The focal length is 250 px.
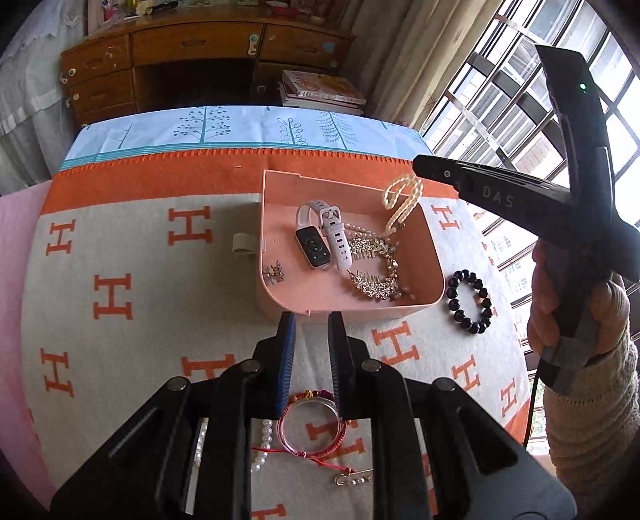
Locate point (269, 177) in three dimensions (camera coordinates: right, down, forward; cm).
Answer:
(-4.2, -7.1, 22.6)

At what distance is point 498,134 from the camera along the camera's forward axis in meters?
0.522

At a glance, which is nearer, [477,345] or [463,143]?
[477,345]

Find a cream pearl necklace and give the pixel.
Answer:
[402, 200]

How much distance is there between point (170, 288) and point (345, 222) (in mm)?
197

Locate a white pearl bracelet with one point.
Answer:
[262,444]

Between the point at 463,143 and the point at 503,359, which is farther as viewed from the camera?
the point at 463,143

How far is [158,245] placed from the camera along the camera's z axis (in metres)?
0.206

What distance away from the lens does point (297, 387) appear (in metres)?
0.185

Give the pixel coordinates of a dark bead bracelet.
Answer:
[468,300]

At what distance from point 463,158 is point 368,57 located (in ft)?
1.629

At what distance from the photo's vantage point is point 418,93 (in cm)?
51.9

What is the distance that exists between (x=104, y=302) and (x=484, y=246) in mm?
519

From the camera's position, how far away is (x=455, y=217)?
354 millimetres

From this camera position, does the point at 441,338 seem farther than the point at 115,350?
Yes

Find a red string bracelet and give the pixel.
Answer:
[312,420]

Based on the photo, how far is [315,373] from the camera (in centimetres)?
19.5

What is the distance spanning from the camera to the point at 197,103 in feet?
2.923

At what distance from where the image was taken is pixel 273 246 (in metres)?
0.237

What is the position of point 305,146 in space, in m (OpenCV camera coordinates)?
(-0.012, -0.150, 0.330)

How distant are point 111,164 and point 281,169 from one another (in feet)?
0.769

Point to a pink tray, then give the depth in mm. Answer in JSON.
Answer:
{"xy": [280, 188], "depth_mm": 241}

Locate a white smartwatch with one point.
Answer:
(320,236)
